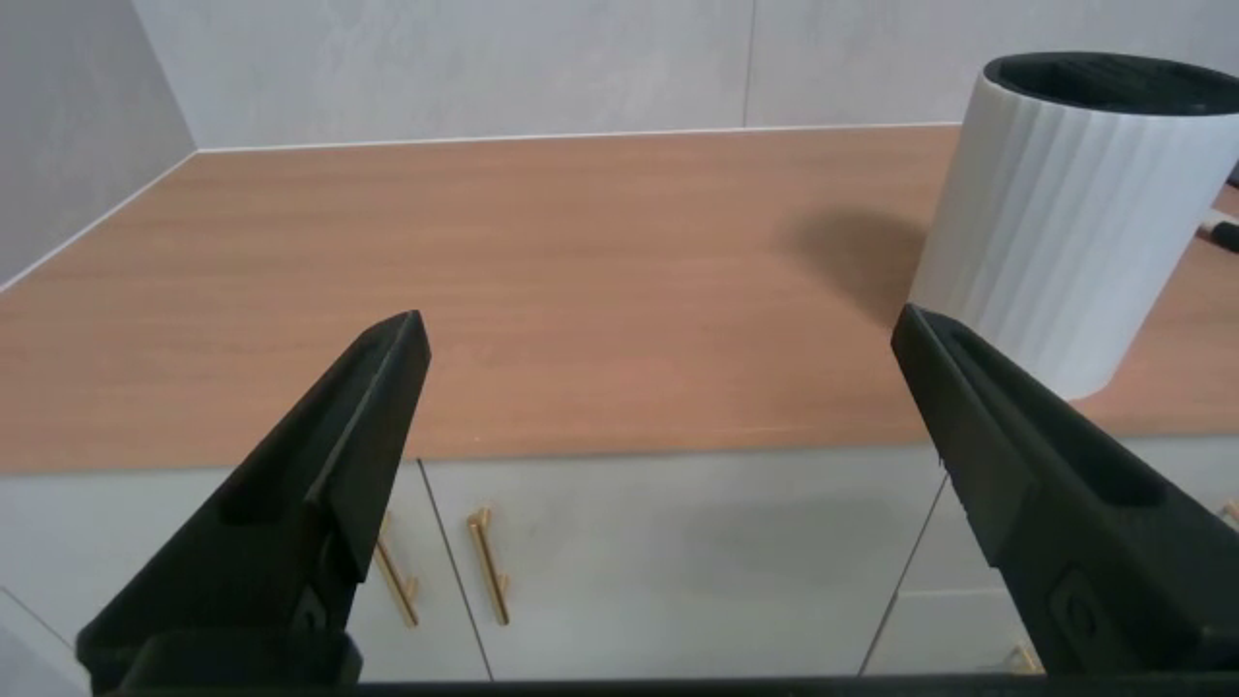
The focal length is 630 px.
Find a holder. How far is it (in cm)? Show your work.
Pixel: (1075, 213)
Endpoints: (963, 129), (1182, 256)
Span in pixels = sqrt((1182 - 963)^2 + (256 - 129)^2) = 253 px
Actual span: about 13.7 cm
Depth = focal length * actual span / span in pixels = 630 * 13.7 / 253 = 34.1 cm
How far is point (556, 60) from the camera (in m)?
0.781
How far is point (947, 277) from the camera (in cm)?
40.7
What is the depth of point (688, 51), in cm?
77.5
